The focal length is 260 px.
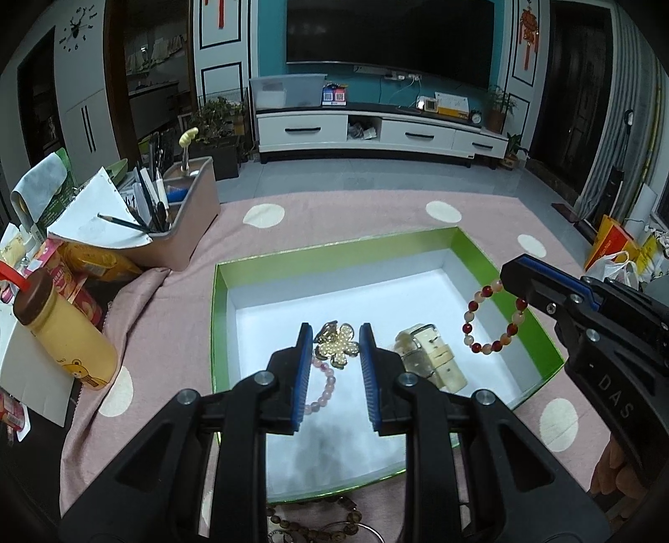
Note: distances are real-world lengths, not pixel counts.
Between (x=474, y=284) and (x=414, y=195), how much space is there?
25.5cm

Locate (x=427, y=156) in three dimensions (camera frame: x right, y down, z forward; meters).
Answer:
(0.724, -0.843, 1.781)

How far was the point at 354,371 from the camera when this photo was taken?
226 millimetres

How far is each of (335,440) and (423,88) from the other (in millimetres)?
2237

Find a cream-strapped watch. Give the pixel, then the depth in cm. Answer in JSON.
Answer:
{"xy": [430, 359], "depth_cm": 17.8}

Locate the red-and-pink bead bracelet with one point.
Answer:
(490, 320)

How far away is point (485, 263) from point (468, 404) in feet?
0.73

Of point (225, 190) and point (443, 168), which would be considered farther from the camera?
point (443, 168)

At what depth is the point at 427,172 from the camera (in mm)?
1665

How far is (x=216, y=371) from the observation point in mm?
154

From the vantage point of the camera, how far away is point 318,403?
200 mm

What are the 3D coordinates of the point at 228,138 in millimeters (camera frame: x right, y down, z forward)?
(-722, -862, 1489)

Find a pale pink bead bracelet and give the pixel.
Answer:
(323,386)

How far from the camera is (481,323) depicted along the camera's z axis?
263 mm

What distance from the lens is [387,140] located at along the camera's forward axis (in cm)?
163.9

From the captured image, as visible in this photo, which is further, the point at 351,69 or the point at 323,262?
the point at 351,69

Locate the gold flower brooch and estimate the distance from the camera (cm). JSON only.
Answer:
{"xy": [336, 345], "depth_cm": 11.4}

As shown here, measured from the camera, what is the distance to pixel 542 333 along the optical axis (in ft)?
0.57

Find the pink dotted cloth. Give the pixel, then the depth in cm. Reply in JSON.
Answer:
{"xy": [334, 217], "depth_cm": 41.1}

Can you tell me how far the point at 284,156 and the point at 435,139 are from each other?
111.8cm

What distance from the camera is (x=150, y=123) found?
6.954 ft

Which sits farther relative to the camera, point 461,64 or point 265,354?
point 461,64

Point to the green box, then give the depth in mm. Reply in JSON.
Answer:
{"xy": [539, 329], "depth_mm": 177}
